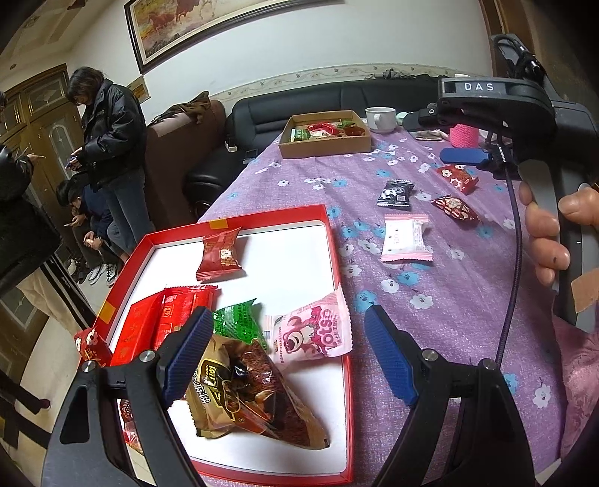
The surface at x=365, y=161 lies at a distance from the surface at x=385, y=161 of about 0.040 meters.
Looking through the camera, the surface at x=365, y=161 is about 0.403 meters away.
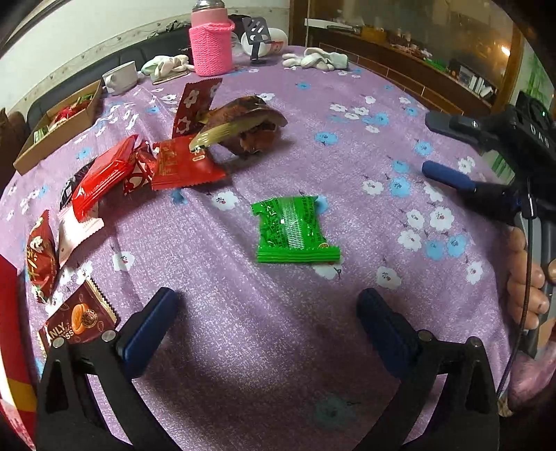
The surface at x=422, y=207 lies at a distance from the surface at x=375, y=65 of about 1.020 meters.
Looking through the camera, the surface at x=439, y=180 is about 0.152 meters away.
